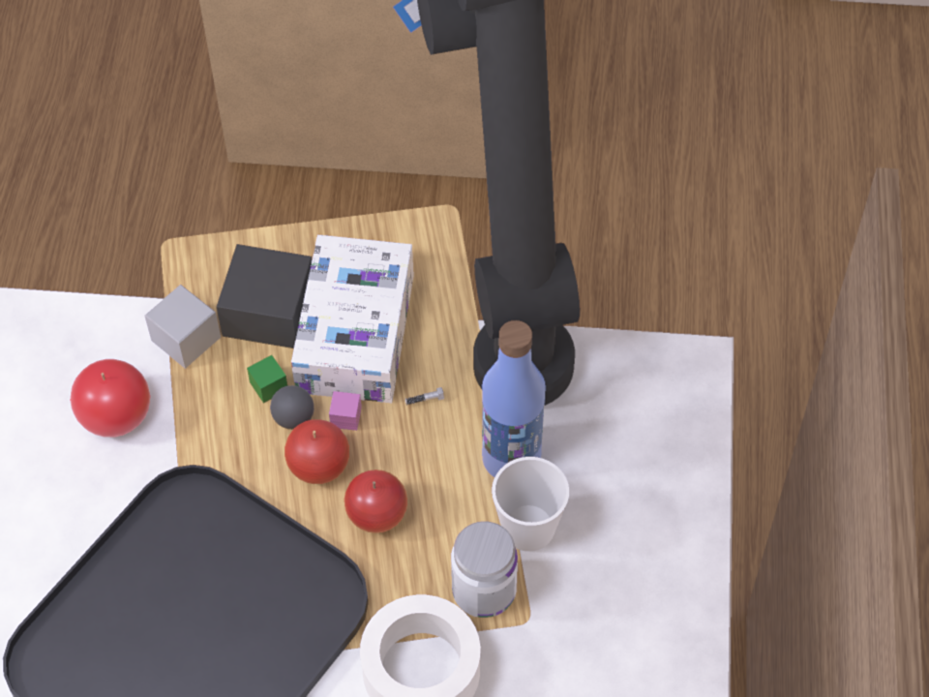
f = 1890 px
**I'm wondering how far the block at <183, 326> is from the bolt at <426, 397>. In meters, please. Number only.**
0.26

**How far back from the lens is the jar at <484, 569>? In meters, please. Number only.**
1.75

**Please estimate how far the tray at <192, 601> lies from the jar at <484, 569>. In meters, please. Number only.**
0.30

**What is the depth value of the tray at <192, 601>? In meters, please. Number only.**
1.83

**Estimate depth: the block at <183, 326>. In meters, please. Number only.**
1.95

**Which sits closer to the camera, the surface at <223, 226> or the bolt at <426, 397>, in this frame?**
bolt at <426, 397>

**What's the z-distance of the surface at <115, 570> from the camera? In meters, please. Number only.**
1.85

